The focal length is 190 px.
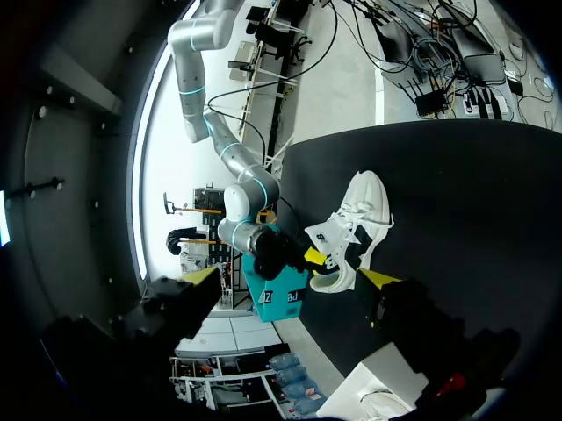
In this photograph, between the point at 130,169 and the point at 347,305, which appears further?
the point at 130,169

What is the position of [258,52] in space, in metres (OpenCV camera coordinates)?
(-0.448, -2.565, 2.265)

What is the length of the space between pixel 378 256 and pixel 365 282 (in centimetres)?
32.4

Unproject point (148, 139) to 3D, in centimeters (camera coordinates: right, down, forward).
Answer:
(-235.9, -114.2, 239.8)

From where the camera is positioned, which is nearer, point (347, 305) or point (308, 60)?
point (347, 305)

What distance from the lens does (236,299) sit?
335.9 cm

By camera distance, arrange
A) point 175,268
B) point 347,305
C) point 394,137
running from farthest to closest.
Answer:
1. point 175,268
2. point 347,305
3. point 394,137

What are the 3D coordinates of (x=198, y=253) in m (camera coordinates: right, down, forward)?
(-1.641, 0.884, 3.118)

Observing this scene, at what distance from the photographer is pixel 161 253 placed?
2.893 metres

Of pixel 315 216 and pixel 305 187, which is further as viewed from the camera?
pixel 305 187

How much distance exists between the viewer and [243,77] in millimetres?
2792

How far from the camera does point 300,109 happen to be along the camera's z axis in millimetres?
2452

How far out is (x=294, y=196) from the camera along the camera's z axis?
77.3 centimetres

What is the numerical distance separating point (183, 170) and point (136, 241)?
1.594 m

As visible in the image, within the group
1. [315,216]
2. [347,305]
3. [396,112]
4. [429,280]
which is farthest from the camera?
[396,112]

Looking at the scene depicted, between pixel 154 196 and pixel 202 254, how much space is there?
1.417m

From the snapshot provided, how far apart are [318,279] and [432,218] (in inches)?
10.89

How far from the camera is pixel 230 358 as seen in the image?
7.012 feet

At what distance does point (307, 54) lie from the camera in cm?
223.7

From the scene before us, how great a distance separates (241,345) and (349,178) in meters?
3.169

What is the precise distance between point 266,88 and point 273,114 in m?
0.566

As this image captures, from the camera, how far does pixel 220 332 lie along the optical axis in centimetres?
252.2

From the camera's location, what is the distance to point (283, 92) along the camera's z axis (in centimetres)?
314.4
